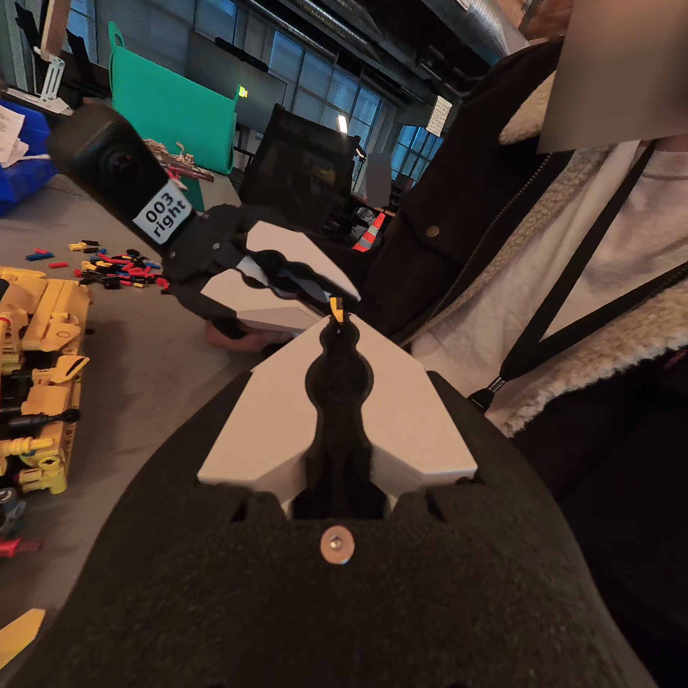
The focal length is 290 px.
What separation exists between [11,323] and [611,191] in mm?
420

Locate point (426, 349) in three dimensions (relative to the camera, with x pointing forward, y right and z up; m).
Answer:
(0.358, 0.103, -0.007)

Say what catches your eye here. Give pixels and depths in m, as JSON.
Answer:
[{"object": "grey tabletop", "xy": [149, 364], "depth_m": 0.250}, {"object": "yellow lego model", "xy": [41, 357], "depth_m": 0.183}]

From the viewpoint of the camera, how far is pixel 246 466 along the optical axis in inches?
2.61

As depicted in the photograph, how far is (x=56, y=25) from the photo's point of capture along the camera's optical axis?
0.923m

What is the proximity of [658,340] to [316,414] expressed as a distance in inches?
8.45

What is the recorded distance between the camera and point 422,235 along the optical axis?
33.6 centimetres

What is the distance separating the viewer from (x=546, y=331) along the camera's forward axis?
9.48 inches

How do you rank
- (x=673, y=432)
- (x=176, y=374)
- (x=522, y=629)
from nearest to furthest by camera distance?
(x=522, y=629) < (x=673, y=432) < (x=176, y=374)

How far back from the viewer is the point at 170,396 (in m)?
0.233

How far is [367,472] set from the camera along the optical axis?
7.6 centimetres

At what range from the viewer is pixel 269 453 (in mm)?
69

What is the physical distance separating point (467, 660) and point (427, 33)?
20.876ft

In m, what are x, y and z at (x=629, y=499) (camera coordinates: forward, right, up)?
(0.174, 0.172, -0.093)

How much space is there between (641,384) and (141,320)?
41.4cm

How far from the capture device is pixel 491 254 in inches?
11.17

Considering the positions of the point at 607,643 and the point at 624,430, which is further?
the point at 624,430

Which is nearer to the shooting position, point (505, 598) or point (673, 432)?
point (505, 598)
